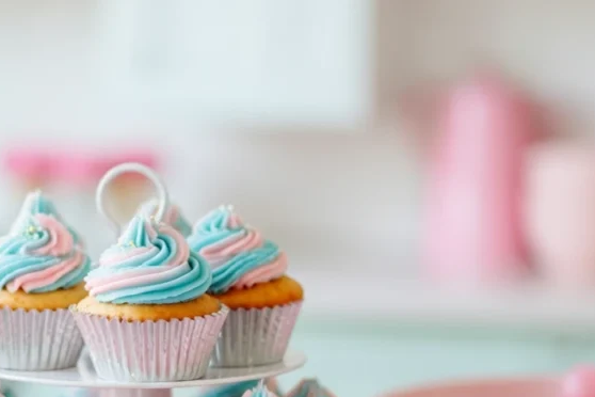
| the frosted cupcake at (x=28, y=291) depth value | 44 in |
